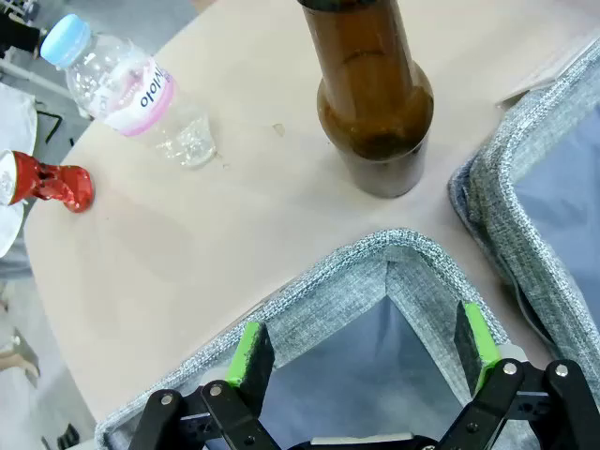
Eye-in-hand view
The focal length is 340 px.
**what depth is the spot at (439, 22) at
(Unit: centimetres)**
24.1 centimeters

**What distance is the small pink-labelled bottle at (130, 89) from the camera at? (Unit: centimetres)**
18.4 centimeters

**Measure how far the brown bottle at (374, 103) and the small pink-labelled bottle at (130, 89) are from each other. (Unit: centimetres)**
15.6 centimeters

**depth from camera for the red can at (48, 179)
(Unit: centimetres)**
27.1 centimeters

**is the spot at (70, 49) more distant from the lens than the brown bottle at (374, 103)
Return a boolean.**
true

